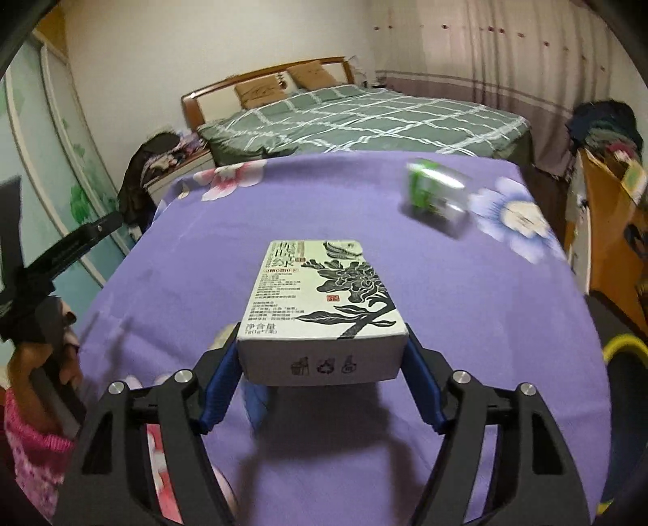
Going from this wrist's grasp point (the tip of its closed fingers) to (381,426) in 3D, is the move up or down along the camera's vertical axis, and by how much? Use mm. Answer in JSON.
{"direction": "down", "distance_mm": 61}

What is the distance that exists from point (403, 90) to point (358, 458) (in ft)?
11.509

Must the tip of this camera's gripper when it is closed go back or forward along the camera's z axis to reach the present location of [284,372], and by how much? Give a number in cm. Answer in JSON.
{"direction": "back", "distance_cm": 3.0}

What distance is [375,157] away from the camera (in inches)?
13.09

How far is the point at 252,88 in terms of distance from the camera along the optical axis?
5.884 ft

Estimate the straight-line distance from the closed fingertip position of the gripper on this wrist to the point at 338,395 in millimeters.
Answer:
51

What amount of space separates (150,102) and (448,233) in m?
2.414

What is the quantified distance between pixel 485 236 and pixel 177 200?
20.06 inches

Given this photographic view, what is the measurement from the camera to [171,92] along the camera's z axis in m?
1.485

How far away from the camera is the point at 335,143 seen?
0.953 meters

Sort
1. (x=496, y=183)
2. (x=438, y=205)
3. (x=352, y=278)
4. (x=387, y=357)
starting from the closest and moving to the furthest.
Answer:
1. (x=387, y=357)
2. (x=352, y=278)
3. (x=438, y=205)
4. (x=496, y=183)

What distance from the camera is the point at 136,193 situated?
1489 mm

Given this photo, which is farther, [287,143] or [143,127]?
[143,127]

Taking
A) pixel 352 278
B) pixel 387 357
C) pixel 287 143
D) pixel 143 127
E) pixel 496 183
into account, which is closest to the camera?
pixel 387 357

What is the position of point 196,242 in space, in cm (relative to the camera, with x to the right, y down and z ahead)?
(-16.6, -3.0, 30.0)

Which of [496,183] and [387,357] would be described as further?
[496,183]

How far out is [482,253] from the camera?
0.202m

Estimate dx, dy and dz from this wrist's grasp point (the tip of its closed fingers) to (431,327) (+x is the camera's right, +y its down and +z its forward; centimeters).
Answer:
(7.9, 0.9, 3.5)

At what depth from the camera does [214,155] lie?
5.732 ft

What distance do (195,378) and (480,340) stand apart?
0.176 m

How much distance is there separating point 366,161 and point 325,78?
8.160ft

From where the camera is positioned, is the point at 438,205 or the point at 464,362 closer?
the point at 464,362

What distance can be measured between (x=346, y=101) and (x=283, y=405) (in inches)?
88.95

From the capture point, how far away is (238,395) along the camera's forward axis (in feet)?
0.499

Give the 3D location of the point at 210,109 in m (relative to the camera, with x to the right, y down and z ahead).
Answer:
(-0.992, -1.389, 1.756)

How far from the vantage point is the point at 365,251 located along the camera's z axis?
0.233 metres

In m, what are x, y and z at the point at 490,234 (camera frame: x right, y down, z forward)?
(0.178, -0.032, 0.217)
